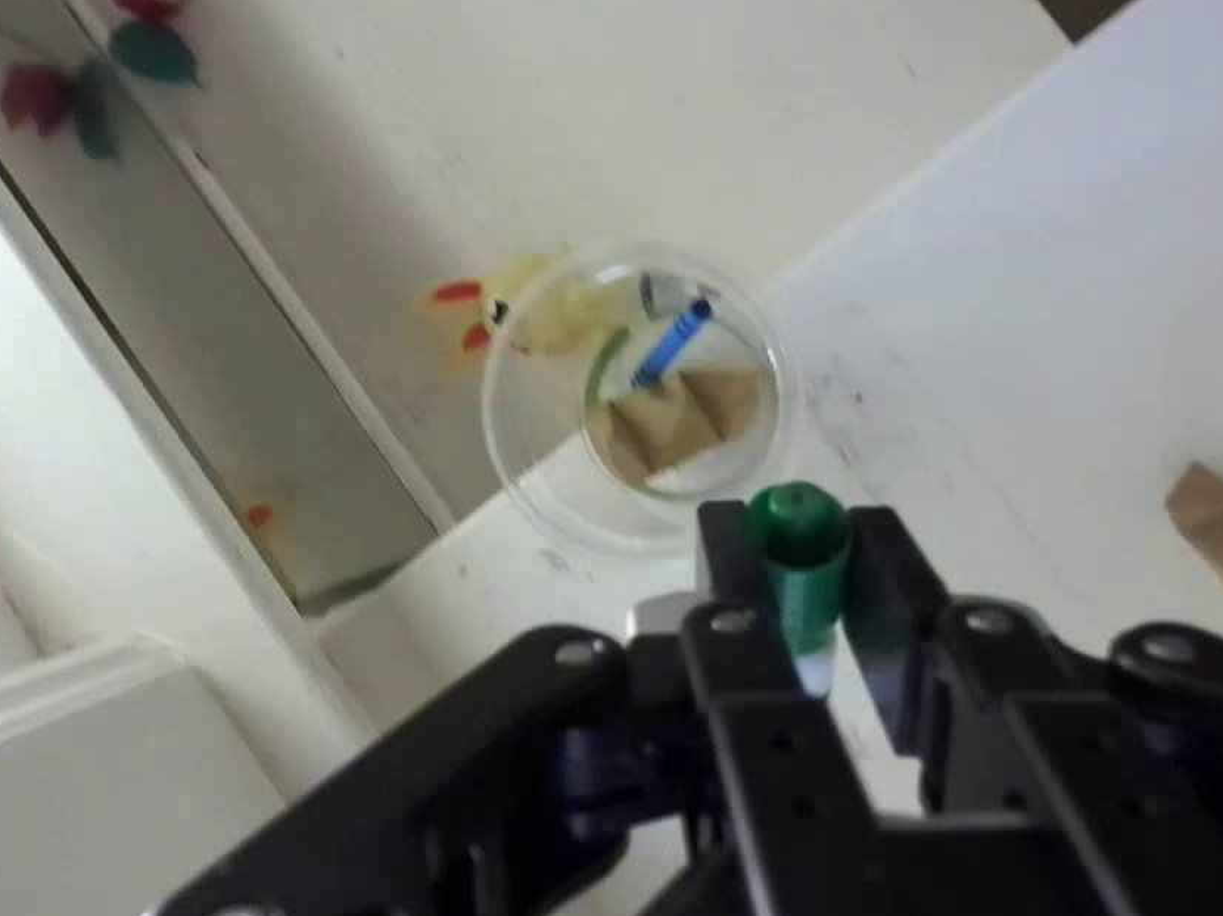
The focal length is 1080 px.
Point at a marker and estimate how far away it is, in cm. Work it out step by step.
Pixel: (697, 314)
Edges: (635, 388), (706, 300)
Size in the image = sqrt((706 - 635)^2 + (388 - 300)^2) = 113 px
Real size ≈ 4.2 cm
Depth = focal length * real size / size in the image = 1080 * 4.2 / 113 = 40.1 cm
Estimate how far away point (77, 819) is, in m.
0.301
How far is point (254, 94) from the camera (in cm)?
67.9
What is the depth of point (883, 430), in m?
0.401
